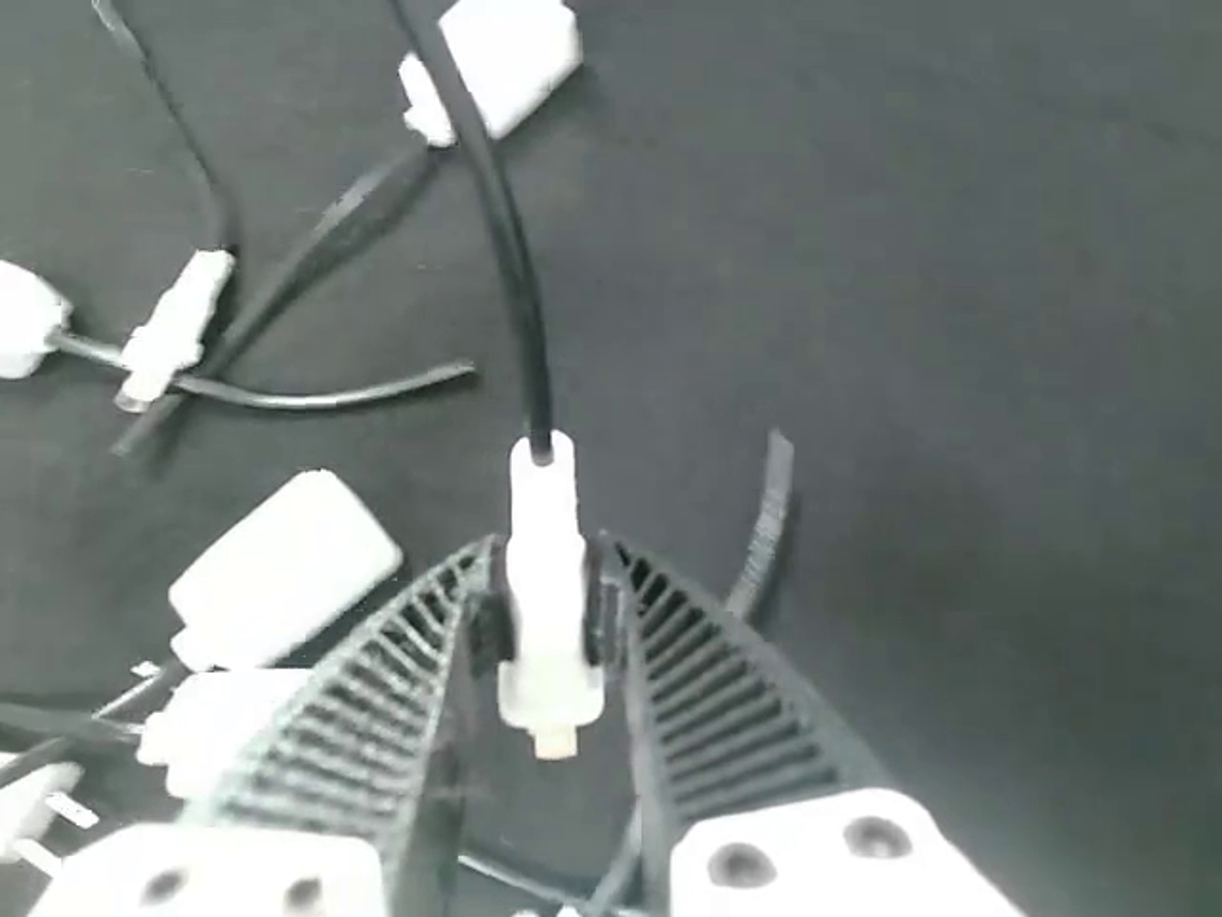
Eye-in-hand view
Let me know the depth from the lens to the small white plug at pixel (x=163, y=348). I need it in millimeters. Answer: 245mm.
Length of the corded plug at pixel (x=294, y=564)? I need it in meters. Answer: 0.060m.
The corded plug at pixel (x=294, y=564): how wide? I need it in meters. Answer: 0.035m.
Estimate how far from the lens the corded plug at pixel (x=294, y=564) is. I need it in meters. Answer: 0.218m.
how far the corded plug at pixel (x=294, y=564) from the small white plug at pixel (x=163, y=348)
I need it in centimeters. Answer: 7.8cm.
